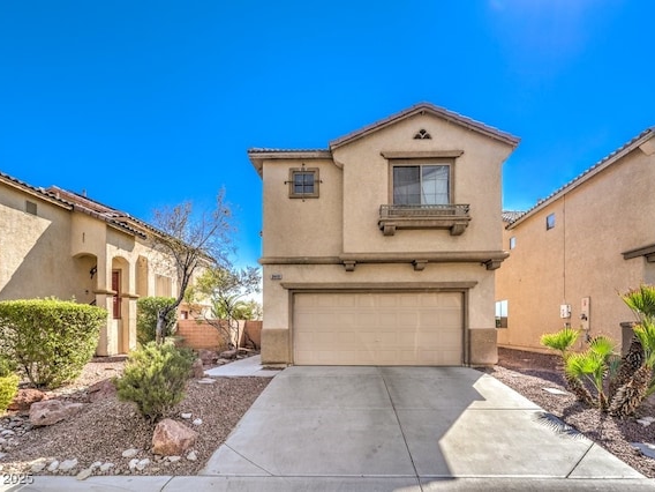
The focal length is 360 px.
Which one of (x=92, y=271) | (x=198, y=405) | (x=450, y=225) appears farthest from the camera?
(x=92, y=271)

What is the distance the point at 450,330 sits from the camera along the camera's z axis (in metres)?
10.5

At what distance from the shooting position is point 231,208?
12121 mm

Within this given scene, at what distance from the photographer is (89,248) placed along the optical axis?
43.8 ft

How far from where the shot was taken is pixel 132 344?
13949 mm

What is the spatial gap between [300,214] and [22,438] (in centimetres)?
756

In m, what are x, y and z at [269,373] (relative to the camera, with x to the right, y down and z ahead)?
(-1.55, 3.41, 9.66)

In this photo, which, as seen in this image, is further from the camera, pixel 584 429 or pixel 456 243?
pixel 456 243

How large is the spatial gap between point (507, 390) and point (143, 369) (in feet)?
23.9

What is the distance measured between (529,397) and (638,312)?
261cm

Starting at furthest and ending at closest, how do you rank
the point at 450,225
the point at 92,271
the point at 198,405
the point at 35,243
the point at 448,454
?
1. the point at 92,271
2. the point at 35,243
3. the point at 450,225
4. the point at 198,405
5. the point at 448,454

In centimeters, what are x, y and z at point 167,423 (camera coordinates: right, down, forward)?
(-230, 255, 524)

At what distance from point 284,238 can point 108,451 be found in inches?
263

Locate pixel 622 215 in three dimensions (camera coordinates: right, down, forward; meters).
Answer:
(8.68, -0.91, 10.32)

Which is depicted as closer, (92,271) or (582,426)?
(582,426)

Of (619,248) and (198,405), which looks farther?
(619,248)

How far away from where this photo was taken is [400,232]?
33.7 ft

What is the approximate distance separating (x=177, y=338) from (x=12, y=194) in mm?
6970

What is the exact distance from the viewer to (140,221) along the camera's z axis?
1723 cm

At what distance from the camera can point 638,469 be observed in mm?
4556

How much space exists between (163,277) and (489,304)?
49.8ft

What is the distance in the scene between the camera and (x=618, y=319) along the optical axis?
10.4m

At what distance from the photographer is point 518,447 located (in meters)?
5.21
